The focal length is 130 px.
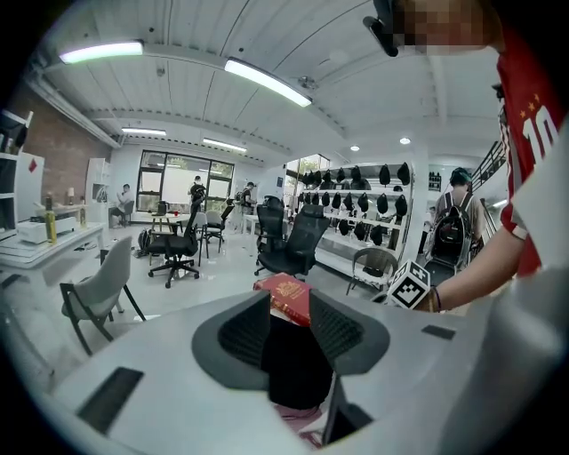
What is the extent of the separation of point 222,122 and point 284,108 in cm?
158.6

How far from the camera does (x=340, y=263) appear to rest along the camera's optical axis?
2268 millimetres

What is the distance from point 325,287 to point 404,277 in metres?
1.778

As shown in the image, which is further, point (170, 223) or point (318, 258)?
point (318, 258)

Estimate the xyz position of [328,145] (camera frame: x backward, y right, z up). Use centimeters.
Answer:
(-297.1, 102.0, 200.9)

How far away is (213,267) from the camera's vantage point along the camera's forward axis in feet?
6.132

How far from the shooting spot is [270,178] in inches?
199.92

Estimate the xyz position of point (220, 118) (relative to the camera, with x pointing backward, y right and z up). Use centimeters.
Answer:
(-237.2, -153.2, 243.9)

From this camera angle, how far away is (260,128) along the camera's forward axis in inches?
110.62

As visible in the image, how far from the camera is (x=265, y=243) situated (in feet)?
5.914

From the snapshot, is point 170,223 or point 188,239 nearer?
point 188,239

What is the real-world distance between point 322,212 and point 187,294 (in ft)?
5.941

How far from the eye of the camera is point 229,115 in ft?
7.430

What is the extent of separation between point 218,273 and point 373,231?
2.214 metres

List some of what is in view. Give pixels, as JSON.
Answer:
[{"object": "bag", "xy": [297, 361]}]

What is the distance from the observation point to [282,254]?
64.10 inches

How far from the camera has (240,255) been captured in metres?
2.516
